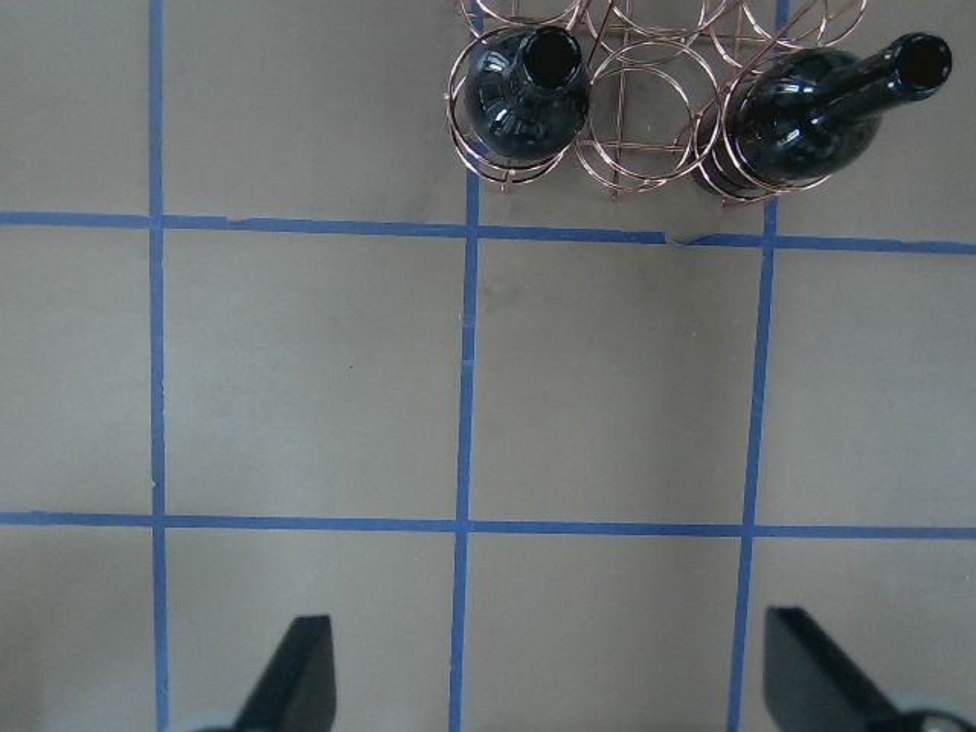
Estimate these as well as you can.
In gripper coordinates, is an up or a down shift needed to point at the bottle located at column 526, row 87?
Shift up.

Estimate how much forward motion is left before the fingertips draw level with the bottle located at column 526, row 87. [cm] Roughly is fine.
16 centimeters from the fingertips.

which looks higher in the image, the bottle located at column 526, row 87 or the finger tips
The bottle located at column 526, row 87 is higher in the image.

